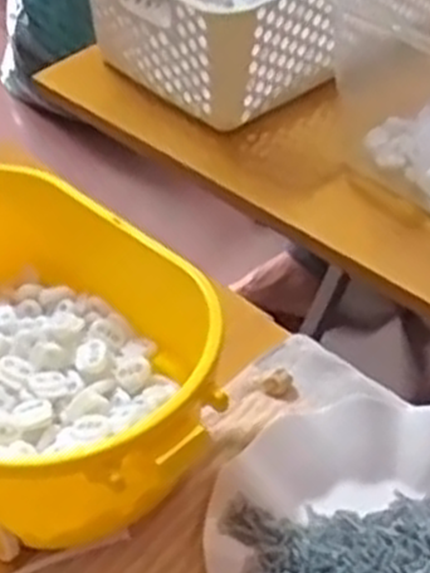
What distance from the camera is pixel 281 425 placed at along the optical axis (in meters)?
0.49

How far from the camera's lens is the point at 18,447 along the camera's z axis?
47.9 centimetres

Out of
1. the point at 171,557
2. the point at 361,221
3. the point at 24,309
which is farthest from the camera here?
the point at 361,221

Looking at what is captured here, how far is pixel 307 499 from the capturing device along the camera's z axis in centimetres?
49.2

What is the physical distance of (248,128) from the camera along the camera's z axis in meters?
0.78

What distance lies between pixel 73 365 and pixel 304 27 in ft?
1.18

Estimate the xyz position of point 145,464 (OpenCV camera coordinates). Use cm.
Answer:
(-3.1, 8.0, 40.8)

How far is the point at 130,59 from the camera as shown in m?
0.81

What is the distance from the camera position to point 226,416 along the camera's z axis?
54.3cm

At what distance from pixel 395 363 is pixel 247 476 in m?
0.73

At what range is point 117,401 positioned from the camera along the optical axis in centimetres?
50.9

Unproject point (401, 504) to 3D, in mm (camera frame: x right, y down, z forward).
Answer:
(99, 116, 487)

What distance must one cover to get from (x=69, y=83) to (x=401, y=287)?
0.36 metres

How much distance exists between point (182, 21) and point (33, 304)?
10.78 inches

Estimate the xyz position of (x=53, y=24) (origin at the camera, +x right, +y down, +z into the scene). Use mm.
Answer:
(-257, -413, 1481)

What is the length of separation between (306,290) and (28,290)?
69.3 centimetres

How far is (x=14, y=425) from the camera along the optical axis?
487 millimetres

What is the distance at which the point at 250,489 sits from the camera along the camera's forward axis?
0.48 meters

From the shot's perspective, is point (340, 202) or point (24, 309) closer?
point (24, 309)

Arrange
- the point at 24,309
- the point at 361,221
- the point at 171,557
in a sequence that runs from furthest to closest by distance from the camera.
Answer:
the point at 361,221
the point at 24,309
the point at 171,557

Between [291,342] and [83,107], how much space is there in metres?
0.33

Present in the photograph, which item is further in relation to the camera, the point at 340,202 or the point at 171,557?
the point at 340,202

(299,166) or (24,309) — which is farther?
(299,166)
